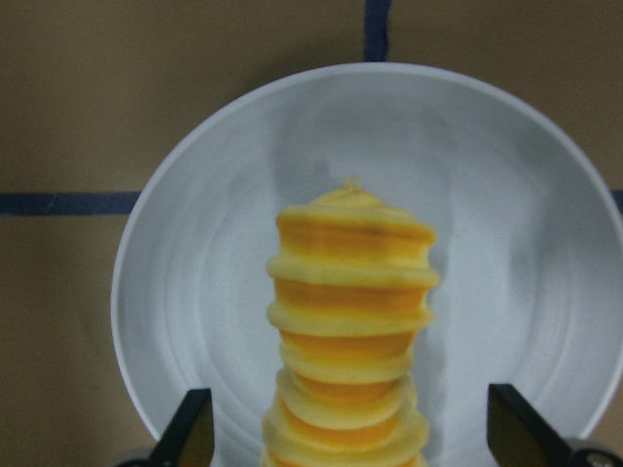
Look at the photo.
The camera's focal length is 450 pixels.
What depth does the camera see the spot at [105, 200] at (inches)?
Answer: 7.7 inches
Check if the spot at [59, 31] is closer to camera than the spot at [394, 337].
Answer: Nope
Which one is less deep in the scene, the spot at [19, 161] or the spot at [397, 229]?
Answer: The spot at [397, 229]
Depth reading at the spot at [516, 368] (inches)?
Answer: 7.9 inches
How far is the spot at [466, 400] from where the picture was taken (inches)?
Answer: 8.2 inches
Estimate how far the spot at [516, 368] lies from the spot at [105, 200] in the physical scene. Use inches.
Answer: 7.7 inches
